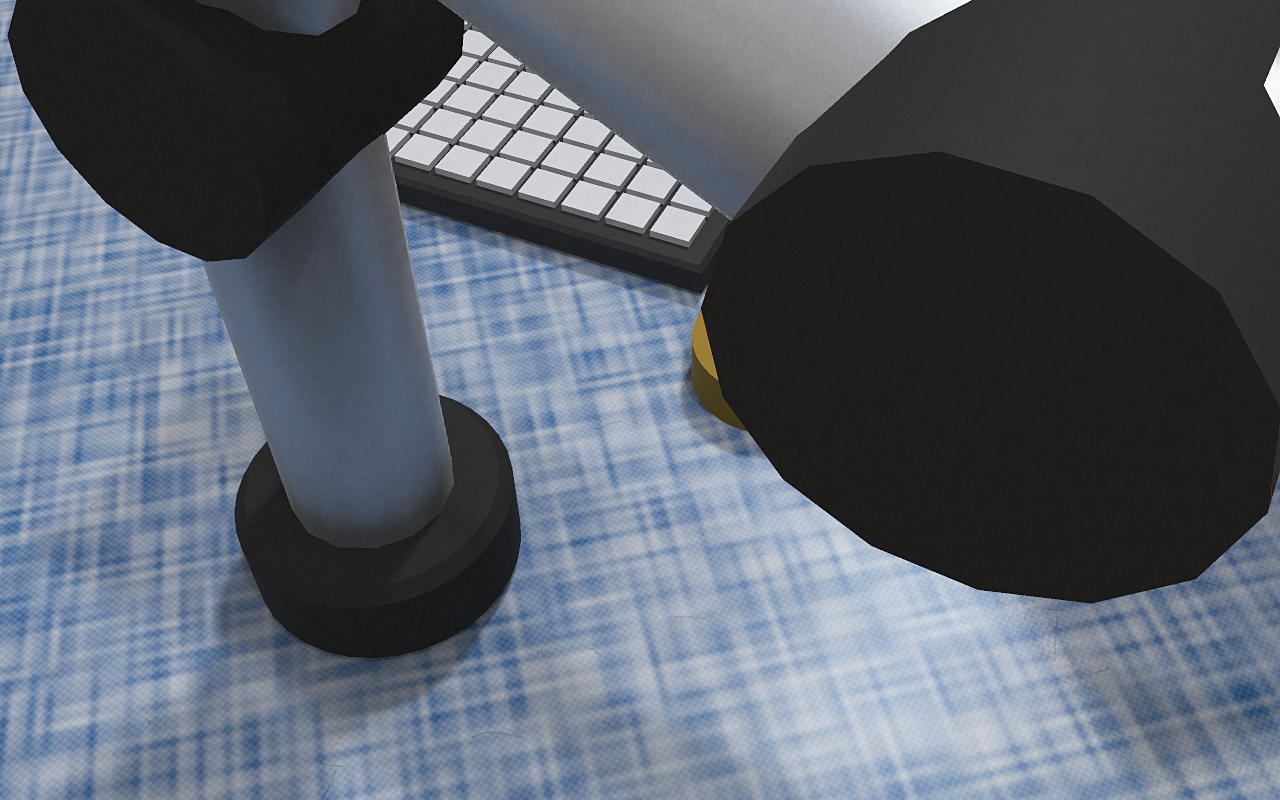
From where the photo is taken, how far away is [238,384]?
0.466 m

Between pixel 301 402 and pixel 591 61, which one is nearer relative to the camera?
pixel 591 61

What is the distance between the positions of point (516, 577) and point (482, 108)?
228 mm

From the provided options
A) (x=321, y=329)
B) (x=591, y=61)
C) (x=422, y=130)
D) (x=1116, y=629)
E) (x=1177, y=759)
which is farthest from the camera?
(x=422, y=130)

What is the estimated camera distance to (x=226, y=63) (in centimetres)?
23.9

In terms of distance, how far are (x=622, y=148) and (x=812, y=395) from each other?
38.7 cm

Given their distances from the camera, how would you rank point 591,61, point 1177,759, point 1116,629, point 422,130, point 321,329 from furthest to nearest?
point 422,130 → point 1116,629 → point 1177,759 → point 321,329 → point 591,61

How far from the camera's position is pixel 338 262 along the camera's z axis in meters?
0.297

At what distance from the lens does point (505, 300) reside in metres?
0.492

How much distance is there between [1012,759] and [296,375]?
0.221 m

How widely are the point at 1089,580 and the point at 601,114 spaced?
86 millimetres

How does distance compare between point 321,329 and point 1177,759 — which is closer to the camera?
point 321,329

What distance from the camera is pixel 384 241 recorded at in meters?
0.306

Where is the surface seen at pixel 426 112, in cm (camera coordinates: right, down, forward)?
(-9.0, -12.1, 54.5)

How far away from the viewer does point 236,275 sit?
0.298m

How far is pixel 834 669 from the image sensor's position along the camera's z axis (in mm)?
384

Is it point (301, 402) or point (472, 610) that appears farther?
point (472, 610)

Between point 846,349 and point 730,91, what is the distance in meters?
0.035

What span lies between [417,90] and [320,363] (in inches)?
2.84

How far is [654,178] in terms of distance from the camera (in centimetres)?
51.3

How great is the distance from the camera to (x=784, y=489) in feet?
1.408

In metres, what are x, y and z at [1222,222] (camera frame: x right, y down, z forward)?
(0.054, -0.017, 0.121)

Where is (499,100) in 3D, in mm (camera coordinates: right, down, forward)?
(-59, -127, 550)
